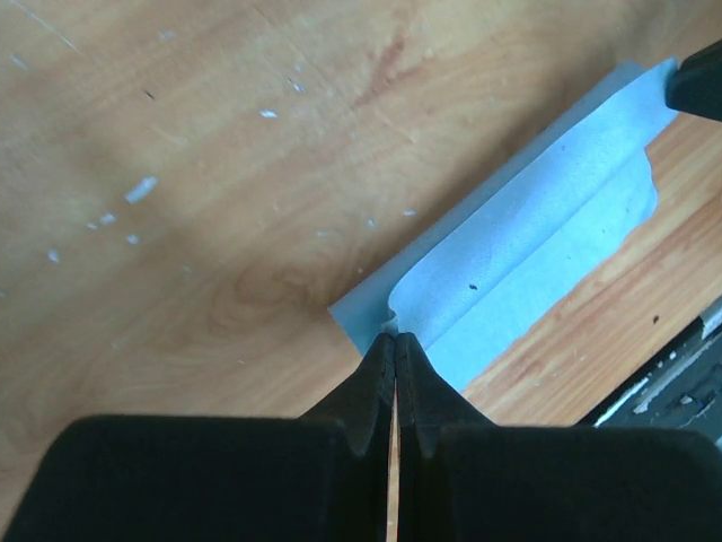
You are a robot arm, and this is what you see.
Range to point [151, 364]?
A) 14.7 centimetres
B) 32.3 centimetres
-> A) 14.7 centimetres
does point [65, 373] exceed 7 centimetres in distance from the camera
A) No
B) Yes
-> B) Yes
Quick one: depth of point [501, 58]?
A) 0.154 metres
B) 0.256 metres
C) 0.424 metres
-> A) 0.154 metres
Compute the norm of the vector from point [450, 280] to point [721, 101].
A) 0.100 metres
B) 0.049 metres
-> A) 0.100 metres
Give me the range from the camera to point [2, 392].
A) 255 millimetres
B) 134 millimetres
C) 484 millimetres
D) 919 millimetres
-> B) 134 millimetres
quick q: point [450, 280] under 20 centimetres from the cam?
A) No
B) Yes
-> B) Yes
